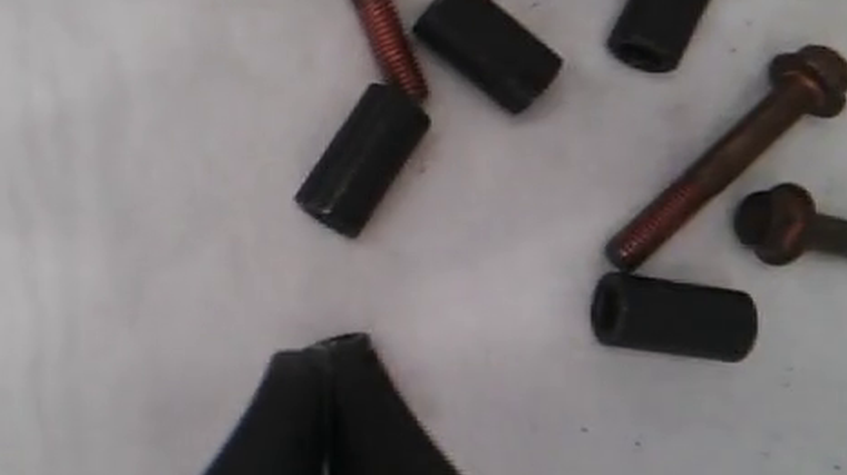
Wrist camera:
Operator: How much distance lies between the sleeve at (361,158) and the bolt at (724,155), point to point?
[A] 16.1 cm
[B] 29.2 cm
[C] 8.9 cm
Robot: C
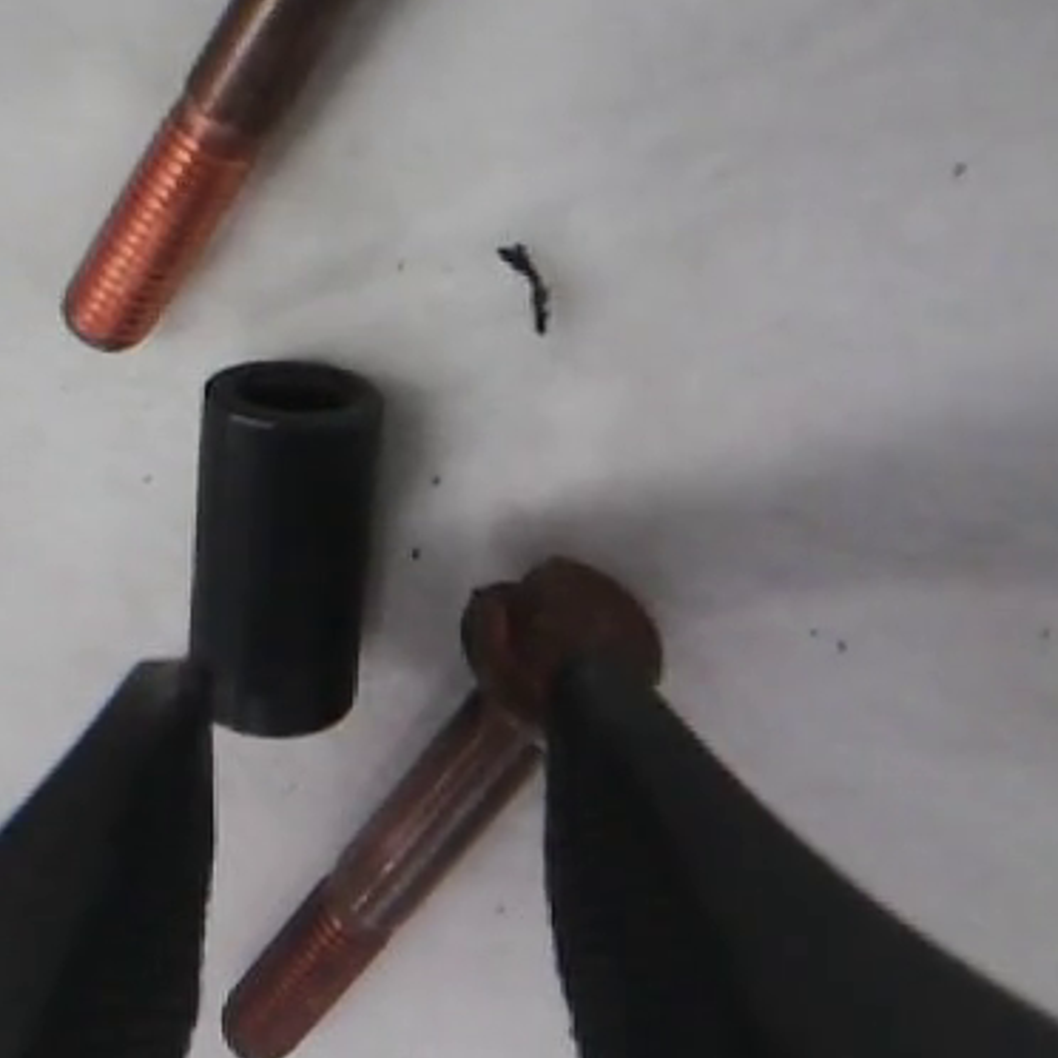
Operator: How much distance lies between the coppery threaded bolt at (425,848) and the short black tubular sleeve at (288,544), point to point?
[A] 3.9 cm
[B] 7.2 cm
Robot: A
